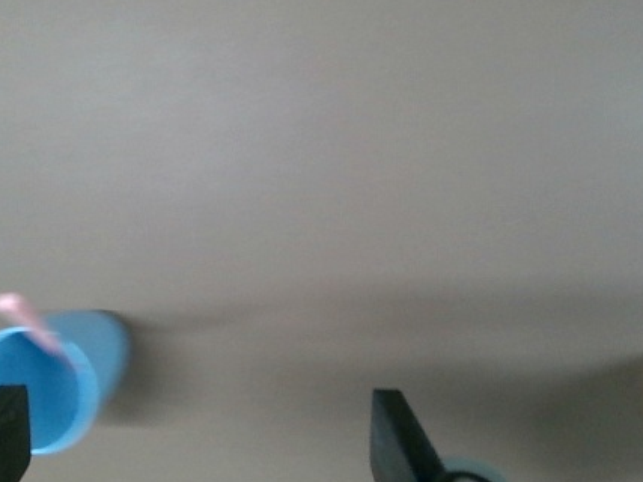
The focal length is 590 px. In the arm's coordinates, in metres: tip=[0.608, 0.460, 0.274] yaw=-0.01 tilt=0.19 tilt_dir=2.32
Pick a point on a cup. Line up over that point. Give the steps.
Cup: at (44, 377)
Spot straight below the gripper: (275, 278)
Error right in the image ≈ -0.154 m
Error up in the image ≈ -0.061 m
Image right, in the arm's axes = (cos(yaw), sin(yaw)) = (cos(-0.01), sin(-0.01)) = (1.000, -0.010)
Image up, in the arm's axes = (-sin(yaw), cos(yaw)) = (0.010, 1.000)
Move = error right * image right + error up * image up = -0.154 * (1.000, -0.010) + (-0.061) * (0.010, 1.000) = (-0.155, -0.059) m
Goal = tip + move = (0.608, 0.460) + (-0.155, -0.059) = (0.453, 0.401) m
Length of the move = sqrt((-0.155)^2 + (-0.059)^2) = 0.166 m
Already lined up (within 0.02 m)? 0.166 >= 0.02, so no
